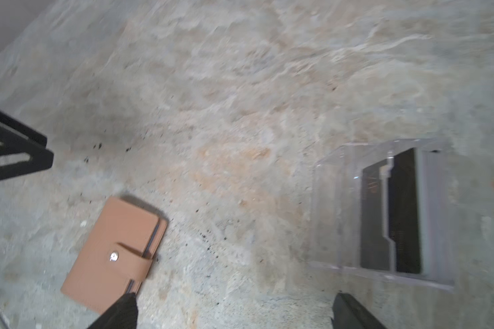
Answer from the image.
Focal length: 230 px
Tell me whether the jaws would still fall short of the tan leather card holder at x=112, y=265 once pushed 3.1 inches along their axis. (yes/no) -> Yes
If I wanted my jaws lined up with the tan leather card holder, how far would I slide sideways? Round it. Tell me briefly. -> Just about 5 inches to the left.
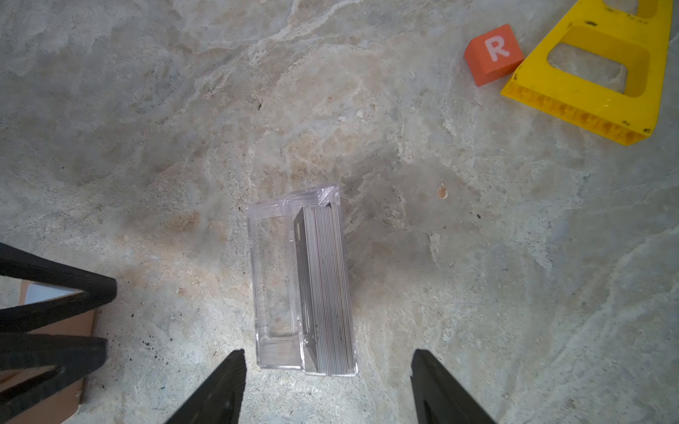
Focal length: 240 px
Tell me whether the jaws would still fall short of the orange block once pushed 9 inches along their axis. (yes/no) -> No
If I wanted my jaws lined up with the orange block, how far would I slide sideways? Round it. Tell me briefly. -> Just about 5 inches to the right.
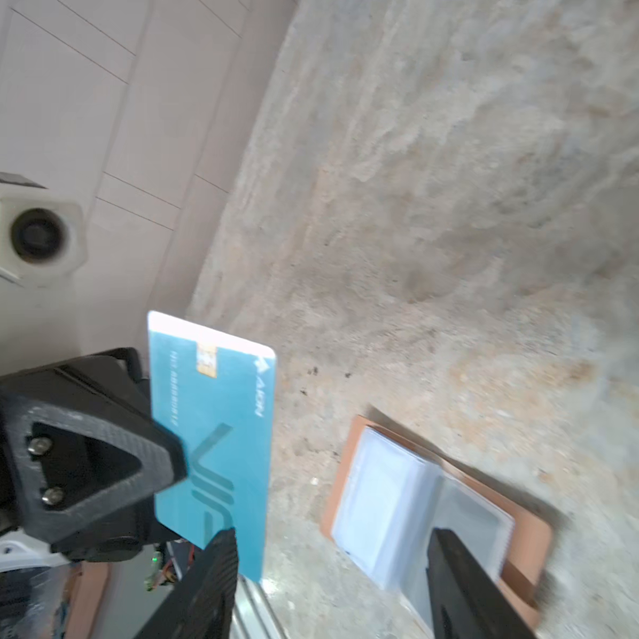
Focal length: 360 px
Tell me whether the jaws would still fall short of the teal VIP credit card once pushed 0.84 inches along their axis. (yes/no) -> Yes
